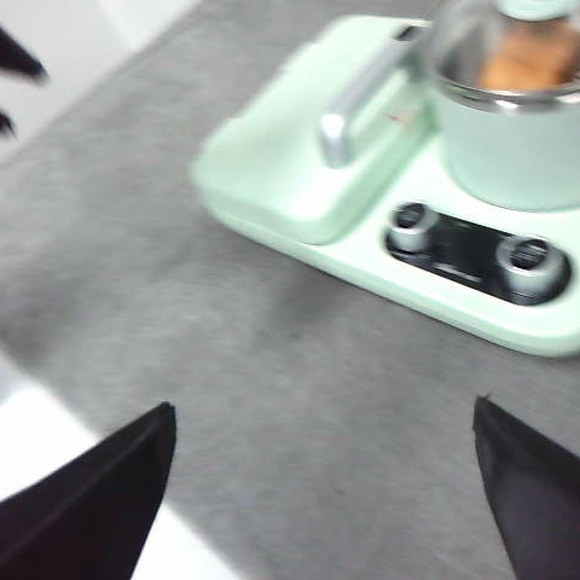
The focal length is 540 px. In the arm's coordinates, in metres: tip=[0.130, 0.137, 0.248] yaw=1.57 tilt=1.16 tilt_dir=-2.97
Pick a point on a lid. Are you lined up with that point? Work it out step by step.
Lid: at (538, 53)
Going straight down, the gripper lands: below the picture
Offset right in the picture: about 0.110 m
Offset up in the picture: about 0.279 m
Picture right, in the arm's axes = (cos(yaw), sin(yaw)) = (cos(1.57), sin(1.57)) = (0.001, 1.000)
Picture up, in the arm's axes = (-sin(yaw), cos(yaw)) = (-1.000, 0.001)
Move = offset right * picture right + offset up * picture up = 0.110 * (0.001, 1.000) + 0.279 * (-1.000, 0.001) = (-0.279, 0.110) m
Target = tip + move = (0.130, 0.137) + (-0.279, 0.110) = (-0.149, 0.247) m
Distance to move = sqrt((-0.279)^2 + 0.110^2) = 0.300 m
Lined up (within 0.02 m)? 0.300 >= 0.02, so no
